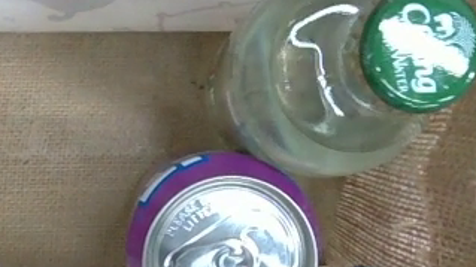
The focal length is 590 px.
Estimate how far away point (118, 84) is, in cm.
28.1
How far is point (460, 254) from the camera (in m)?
0.154
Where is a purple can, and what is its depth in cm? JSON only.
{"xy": [223, 246], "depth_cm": 17.7}
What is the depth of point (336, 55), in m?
0.148
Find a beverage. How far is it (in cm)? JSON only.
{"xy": [329, 90], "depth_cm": 15.2}
